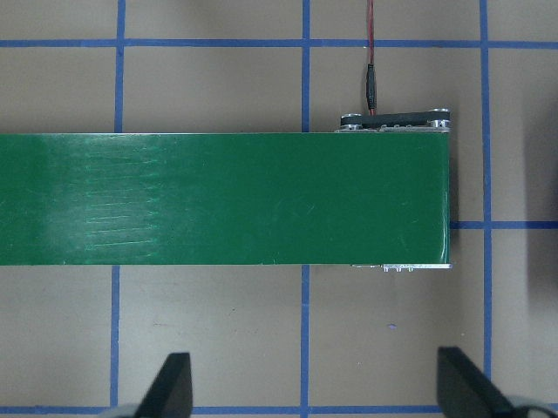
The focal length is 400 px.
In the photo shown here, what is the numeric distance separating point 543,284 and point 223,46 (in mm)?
520

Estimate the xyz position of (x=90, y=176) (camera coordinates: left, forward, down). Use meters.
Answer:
(0.215, 0.451, -0.036)

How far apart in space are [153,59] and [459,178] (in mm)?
425

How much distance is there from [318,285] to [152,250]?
0.692 ft

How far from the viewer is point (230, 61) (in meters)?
0.523

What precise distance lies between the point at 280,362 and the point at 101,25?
49.3 cm

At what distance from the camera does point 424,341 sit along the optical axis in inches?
20.50

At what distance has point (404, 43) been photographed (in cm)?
52.7

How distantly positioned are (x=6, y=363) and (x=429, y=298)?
0.549 m

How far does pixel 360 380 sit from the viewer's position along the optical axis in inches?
20.41

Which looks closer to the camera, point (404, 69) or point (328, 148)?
point (328, 148)

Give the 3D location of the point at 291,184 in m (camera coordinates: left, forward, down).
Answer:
(-0.010, 0.454, -0.027)

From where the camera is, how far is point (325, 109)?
524 mm

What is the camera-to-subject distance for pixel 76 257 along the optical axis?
44.7 centimetres

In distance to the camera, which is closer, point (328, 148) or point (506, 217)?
point (328, 148)

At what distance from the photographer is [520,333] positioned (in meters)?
0.524

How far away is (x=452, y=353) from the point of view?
0.137m

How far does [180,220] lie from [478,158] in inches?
15.15

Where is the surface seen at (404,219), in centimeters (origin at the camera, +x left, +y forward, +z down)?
(-13.7, 45.4, 1.3)

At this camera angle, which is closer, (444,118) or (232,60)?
(444,118)

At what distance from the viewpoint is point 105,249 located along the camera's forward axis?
44.8cm
